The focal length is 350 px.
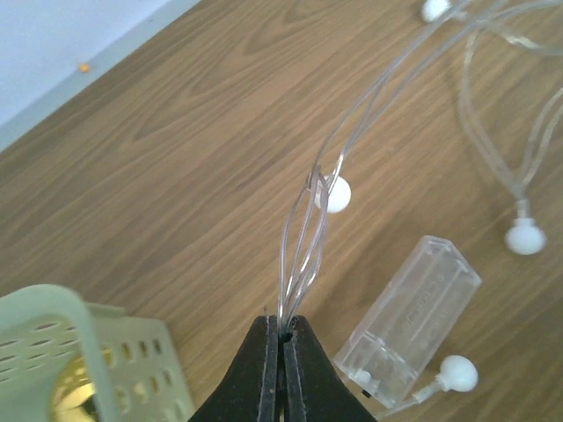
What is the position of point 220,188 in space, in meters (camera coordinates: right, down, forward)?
(-0.036, -0.016, 0.206)

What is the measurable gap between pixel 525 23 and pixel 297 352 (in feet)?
0.851

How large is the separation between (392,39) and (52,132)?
0.234 metres

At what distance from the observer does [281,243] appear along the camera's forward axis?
18.9 cm

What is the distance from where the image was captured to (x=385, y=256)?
18.5cm

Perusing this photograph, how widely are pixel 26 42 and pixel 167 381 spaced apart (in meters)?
0.236

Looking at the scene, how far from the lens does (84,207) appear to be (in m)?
0.211

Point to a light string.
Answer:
(308, 237)

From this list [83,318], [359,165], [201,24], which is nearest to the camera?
[83,318]

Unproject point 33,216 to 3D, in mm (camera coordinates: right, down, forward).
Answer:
(-154, 1, 213)

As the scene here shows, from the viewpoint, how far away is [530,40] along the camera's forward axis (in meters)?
0.213

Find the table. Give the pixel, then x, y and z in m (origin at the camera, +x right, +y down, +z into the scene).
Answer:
(176, 177), at (-0.063, -0.023, 0.211)

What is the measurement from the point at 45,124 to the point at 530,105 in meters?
0.309

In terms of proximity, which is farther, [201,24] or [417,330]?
[201,24]

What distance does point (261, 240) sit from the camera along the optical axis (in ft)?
0.638

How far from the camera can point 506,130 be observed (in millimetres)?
199

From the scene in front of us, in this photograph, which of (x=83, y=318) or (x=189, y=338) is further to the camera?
(x=189, y=338)

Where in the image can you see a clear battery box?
(410, 320)

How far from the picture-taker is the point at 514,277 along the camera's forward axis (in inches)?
6.93

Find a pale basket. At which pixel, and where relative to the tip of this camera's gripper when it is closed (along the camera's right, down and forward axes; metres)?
(53,352), offset (-0.100, 0.026, 0.053)

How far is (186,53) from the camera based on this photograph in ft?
0.776
